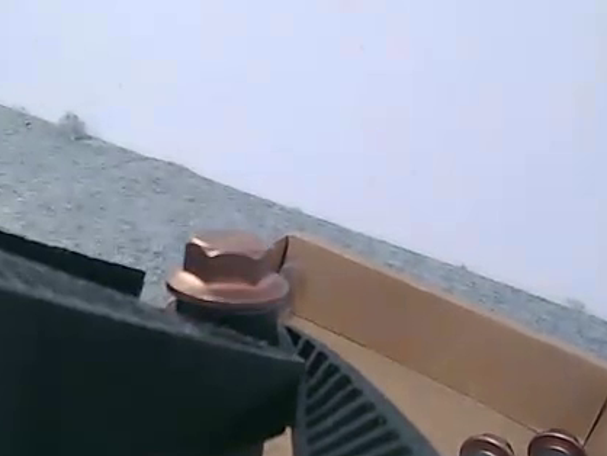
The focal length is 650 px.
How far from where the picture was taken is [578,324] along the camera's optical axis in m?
0.39

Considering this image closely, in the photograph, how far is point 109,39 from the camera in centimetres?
48.1

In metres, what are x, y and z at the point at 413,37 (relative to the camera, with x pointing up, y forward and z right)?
(0.116, 0.398, 0.066)

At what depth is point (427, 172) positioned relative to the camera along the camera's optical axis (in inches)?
16.53

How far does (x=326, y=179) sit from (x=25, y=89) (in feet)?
0.89

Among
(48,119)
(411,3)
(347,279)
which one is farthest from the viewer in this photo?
(48,119)

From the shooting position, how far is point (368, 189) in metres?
0.44

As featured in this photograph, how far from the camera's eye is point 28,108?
53.1 centimetres

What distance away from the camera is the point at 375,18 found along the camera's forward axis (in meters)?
0.40

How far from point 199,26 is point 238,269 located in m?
0.38

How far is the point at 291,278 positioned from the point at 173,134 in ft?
0.71

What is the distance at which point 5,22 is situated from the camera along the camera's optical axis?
0.52m

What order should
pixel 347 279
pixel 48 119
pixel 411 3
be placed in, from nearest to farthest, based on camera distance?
pixel 347 279 → pixel 411 3 → pixel 48 119

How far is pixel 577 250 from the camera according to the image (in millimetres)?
401

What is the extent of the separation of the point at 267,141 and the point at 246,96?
35 millimetres

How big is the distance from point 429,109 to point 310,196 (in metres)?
0.10

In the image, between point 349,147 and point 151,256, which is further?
point 349,147

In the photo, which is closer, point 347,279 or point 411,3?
point 347,279

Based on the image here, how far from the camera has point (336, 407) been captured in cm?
10.0

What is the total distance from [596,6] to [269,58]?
196 millimetres

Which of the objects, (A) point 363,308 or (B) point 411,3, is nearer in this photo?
(A) point 363,308

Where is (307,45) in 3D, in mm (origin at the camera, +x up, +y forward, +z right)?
(119, 425, 2)

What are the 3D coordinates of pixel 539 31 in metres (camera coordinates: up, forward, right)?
(0.110, 0.373, 0.132)
